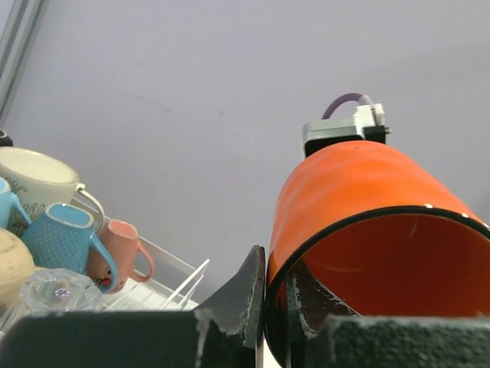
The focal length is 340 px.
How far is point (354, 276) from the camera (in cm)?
17.1
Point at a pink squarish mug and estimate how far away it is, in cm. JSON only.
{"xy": [118, 235], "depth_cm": 44.8}
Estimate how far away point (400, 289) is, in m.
0.157
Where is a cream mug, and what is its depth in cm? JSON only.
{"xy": [41, 180], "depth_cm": 42.1}
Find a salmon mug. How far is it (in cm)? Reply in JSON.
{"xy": [375, 228], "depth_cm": 17.2}
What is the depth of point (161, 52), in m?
0.590
